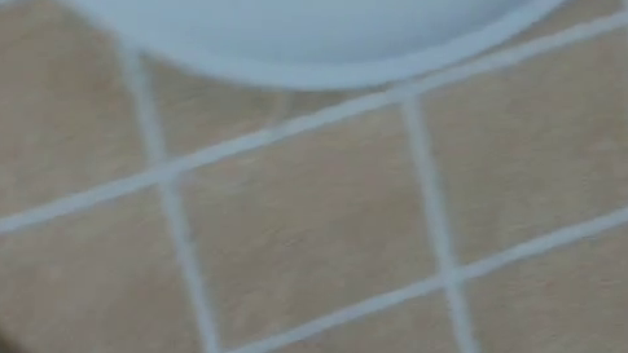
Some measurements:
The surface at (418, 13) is 1.2 inches above the work surface.
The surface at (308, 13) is 1.2 inches above the work surface.
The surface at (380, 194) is 0.0 inches above the work surface.
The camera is 8.6 inches above the work surface.
